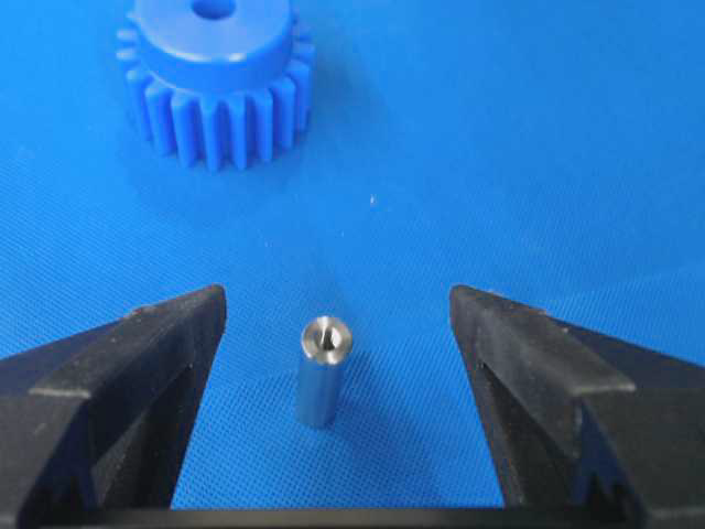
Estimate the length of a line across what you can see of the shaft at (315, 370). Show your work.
Physical span ≈ 1.1 cm
Endpoints: (299, 369), (341, 374)
Apparent span = √((341 - 299)² + (374 - 369)²) = 42 px
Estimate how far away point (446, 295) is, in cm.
22.4
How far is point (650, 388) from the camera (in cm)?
8.6
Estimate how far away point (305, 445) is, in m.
0.194
